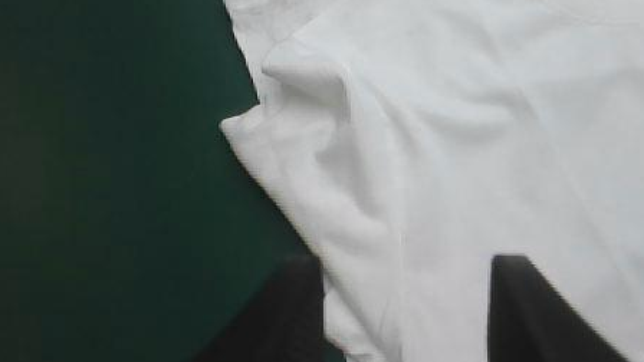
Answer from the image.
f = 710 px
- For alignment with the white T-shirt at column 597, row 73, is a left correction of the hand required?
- No
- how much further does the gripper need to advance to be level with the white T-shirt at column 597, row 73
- Roughly 31.9 cm
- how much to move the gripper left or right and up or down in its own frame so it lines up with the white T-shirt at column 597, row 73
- Right 12.1 cm, then down 5.8 cm
